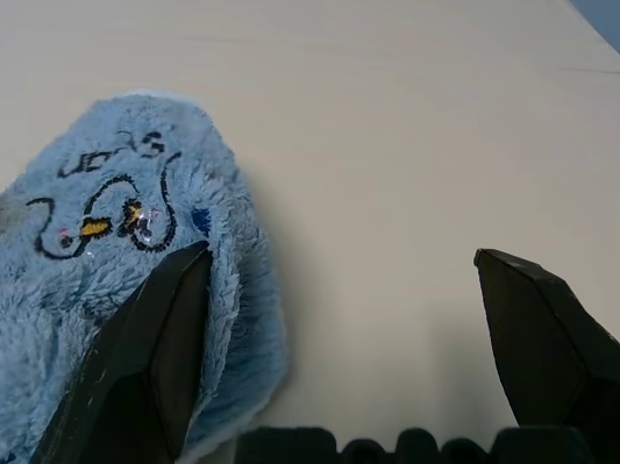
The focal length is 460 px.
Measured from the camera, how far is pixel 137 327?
80 mm

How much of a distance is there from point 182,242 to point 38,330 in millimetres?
39

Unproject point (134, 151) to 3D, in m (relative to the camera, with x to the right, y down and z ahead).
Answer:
(-0.053, -0.024, 0.140)

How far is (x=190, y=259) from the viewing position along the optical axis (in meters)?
0.103

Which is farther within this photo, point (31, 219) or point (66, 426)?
point (31, 219)

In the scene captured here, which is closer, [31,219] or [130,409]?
[130,409]

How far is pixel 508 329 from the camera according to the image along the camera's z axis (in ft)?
0.338

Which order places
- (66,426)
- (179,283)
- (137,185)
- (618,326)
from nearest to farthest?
(66,426)
(179,283)
(137,185)
(618,326)

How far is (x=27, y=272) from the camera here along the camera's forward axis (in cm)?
11.5

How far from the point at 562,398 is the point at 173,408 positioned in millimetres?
70

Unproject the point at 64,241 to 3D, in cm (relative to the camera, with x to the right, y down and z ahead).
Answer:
(-6.5, 0.2, 12.1)

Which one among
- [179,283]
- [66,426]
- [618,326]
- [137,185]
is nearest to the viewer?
[66,426]

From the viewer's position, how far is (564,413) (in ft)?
0.259

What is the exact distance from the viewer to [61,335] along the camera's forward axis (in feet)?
0.353

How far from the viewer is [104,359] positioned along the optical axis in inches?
2.92

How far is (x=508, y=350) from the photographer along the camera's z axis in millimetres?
103

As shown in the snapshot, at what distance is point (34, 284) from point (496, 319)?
0.112 metres

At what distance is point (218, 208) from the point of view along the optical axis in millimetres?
126

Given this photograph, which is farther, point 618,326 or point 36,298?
point 618,326

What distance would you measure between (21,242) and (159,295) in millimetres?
58

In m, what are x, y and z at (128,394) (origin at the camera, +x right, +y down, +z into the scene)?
(-0.028, 0.025, 0.072)
